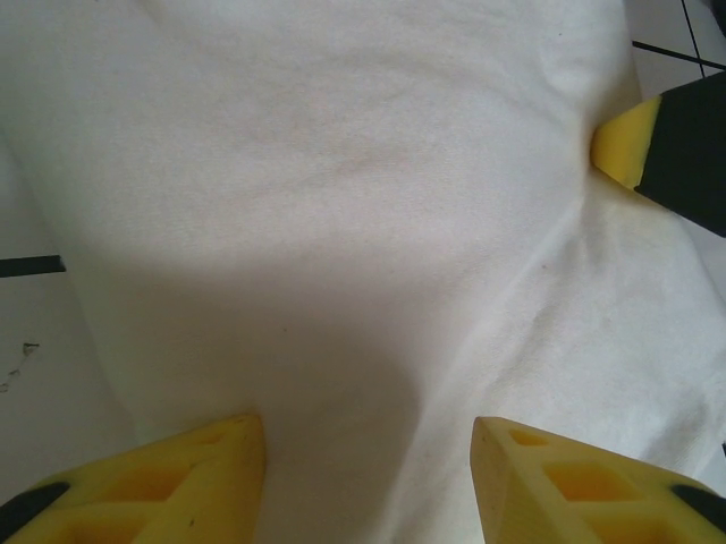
Report the point-to-point distance between the spot at pixel column 433, row 457 and the white shirt at column 342, row 204. [cm] Roughly is fine. Digits only.
8

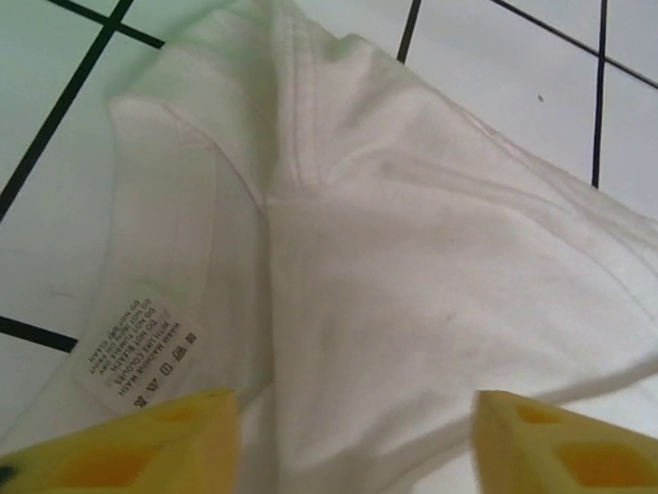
Report the point-to-point distance between the fabric at column 362, row 262 and the care label at column 141, row 348. [cm] Roughly is fine. Digits only.
7

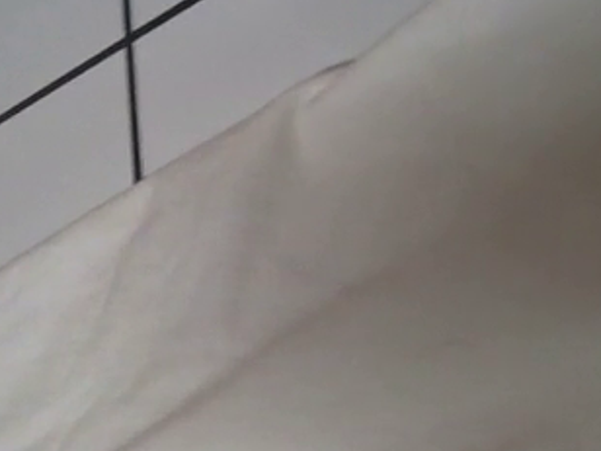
Report the point-to-point distance between the spot at pixel column 389, row 399 and the smooth cloth at column 443, row 305. [cm] Roughly is fine. Digits only.
2

